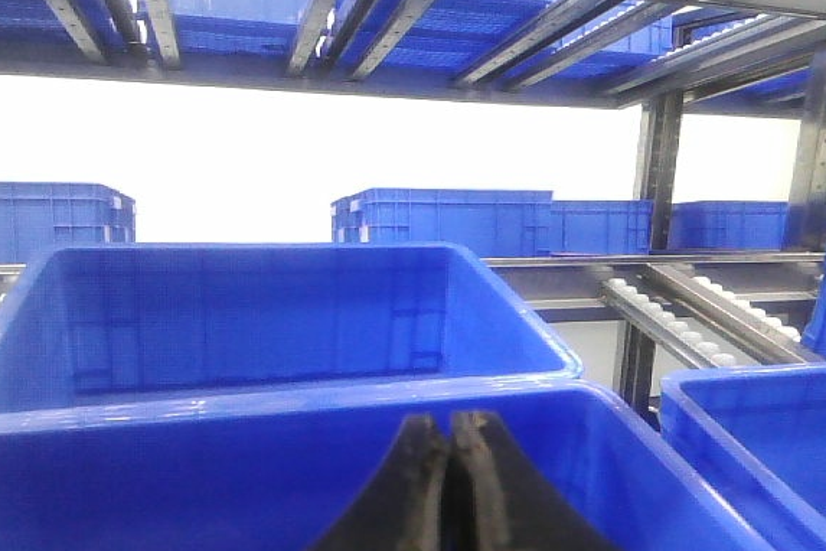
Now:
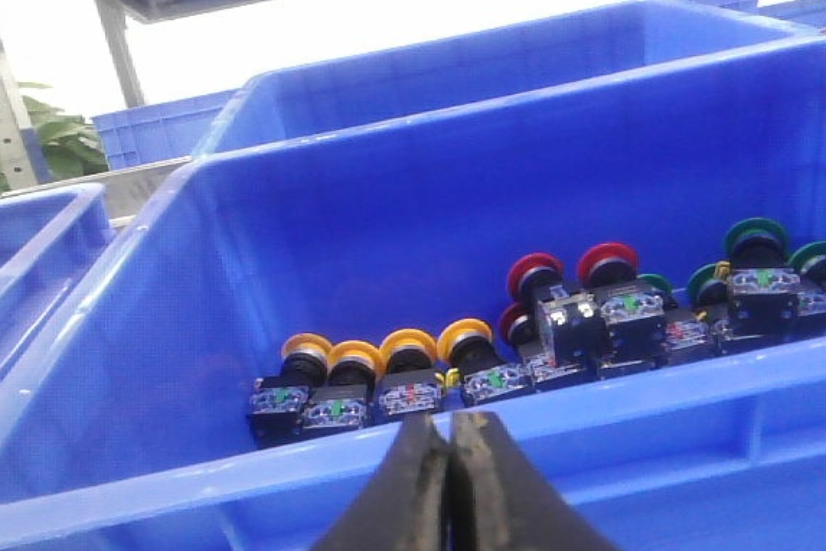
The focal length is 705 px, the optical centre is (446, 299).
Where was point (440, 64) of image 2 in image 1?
[252, 266]
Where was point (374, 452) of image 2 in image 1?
out of view
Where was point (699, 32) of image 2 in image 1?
[493, 306]
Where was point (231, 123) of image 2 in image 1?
[0, 340]
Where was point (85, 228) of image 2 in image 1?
out of view
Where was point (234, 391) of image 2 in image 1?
out of view
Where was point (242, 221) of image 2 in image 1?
out of view
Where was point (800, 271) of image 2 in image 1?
out of view
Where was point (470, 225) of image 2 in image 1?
[249, 513]
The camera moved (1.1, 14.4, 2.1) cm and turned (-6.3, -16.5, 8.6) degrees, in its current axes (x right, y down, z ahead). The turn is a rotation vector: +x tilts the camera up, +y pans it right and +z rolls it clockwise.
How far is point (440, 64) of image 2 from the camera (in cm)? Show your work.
In image 1: (252, 266)
Lens distortion: small
Without the rotation = (252, 266) rotated by (6.3, 16.5, -8.6) degrees = (450, 204)
Shift in y = 204 - 64 = 140 px
Pixels from centre = 204 - 299 = -95 px
Depth = (focal length × move down - pixels from centre × move ahead) / shift = (705 × 14.4 - (-95) × 2.1) / 140 = (10152 - (-199.5)) / 140 = 10351.5 / 140 = 73.9 cm
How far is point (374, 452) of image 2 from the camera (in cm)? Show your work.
In image 1: out of view, so can't triangulate
Estimated depth ≈ 16.7 cm
